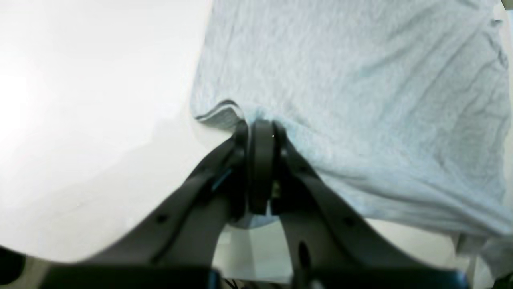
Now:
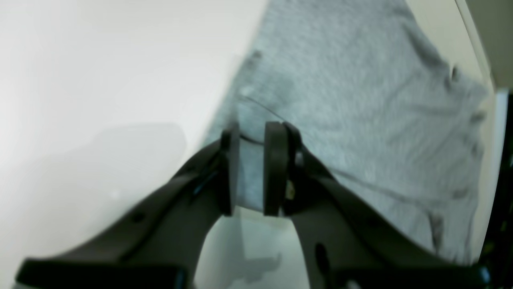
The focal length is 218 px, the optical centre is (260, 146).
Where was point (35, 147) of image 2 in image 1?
out of view
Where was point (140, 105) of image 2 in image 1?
out of view
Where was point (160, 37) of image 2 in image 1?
out of view
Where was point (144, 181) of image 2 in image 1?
[181, 19]
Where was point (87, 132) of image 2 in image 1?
out of view
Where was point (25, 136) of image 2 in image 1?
out of view
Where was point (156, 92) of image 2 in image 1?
out of view
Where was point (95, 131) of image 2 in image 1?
out of view
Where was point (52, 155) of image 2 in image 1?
out of view
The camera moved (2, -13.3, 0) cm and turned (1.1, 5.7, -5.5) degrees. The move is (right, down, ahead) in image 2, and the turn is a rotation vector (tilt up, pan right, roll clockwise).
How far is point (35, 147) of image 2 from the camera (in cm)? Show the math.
Same point in image 1: out of view, so can't triangulate
Depth by eye ≈ 13.7 cm
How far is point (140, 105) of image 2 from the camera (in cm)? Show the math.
Same point in image 1: out of view, so can't triangulate
Depth by eye ≈ 16.6 cm
